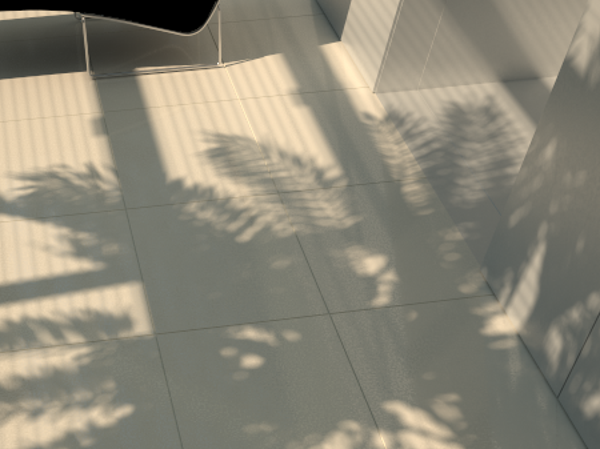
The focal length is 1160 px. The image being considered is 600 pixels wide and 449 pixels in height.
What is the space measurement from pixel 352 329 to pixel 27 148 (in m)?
2.46

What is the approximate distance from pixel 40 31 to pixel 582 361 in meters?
4.79

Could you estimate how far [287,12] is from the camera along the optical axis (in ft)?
28.1

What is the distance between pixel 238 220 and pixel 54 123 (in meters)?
1.54

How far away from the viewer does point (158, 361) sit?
17.1 ft

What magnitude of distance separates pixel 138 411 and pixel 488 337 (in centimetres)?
165

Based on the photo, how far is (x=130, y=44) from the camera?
8.10 m

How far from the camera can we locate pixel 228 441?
4745 mm

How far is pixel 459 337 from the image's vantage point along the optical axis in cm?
541

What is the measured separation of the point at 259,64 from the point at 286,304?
104 inches

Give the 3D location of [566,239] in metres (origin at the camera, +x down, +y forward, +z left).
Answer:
(0.07, 5.18, -1.12)

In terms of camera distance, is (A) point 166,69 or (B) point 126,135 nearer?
(B) point 126,135

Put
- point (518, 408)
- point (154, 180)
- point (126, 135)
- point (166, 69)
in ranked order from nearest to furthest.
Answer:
point (518, 408), point (154, 180), point (126, 135), point (166, 69)

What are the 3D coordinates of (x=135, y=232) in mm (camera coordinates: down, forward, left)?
(38, 6130, 843)

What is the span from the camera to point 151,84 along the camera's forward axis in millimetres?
7599

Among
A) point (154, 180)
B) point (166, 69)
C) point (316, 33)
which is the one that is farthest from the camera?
point (316, 33)

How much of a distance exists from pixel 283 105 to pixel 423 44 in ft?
2.92

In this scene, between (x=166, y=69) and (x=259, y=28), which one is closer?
(x=166, y=69)

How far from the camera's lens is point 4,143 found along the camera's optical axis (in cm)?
692

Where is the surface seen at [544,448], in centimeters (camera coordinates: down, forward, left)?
(90, 476, -101)

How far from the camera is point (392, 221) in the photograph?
6267mm

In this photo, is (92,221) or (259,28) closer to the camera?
(92,221)

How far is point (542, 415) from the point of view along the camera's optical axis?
4947mm
